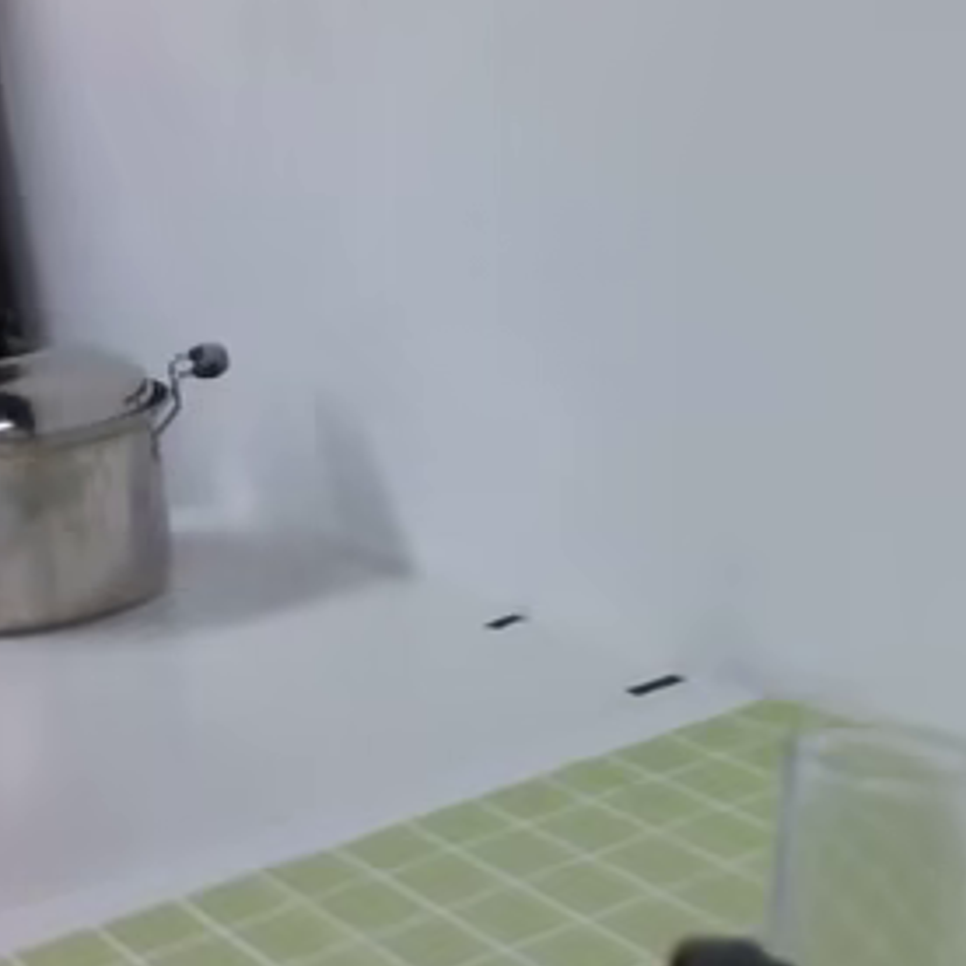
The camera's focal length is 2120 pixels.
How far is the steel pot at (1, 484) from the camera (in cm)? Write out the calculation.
Real size ~ 17.8 cm
Edges: (10, 362), (59, 623)
Size in pixels = sqrt((59 - 10)**2 + (623 - 362)**2) = 266 px
Distance = focal length * real size / size in pixels = 2120 * 17.8 / 266 = 141.9 cm
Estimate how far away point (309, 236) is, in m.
1.446
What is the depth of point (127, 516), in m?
1.404
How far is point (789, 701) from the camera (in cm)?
109.9
